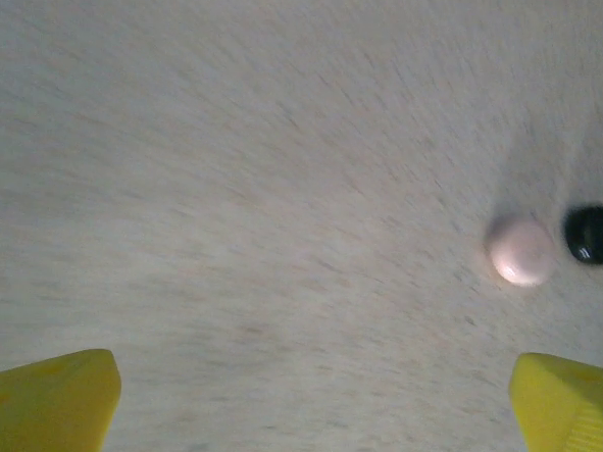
The camera is separated from the spot at pixel [463, 133] by 29.9 cm.
From the lens, the pink case at pixel [519, 251] is about 27.0 cm away.
The camera is separated from the black case at pixel [594, 234] by 29.2 cm.
Looking through the camera, the spot at pixel [287, 254] is about 24.4 cm away.
